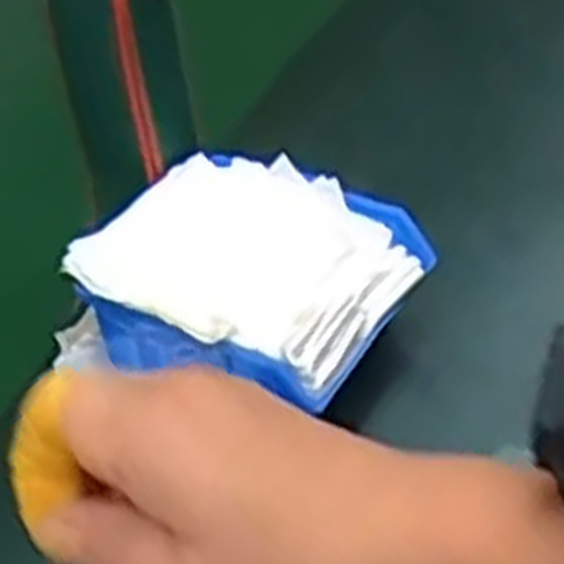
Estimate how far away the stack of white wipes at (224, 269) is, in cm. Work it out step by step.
Edges: (61, 265), (434, 265)
Real size ≈ 18.1 cm
Size in the image = 434 - 61 = 373 px
Focal length ≈ 1290 px
Depth = focal length × real size / size in the image = 1290 × 18.1 / 373 = 62.6 cm
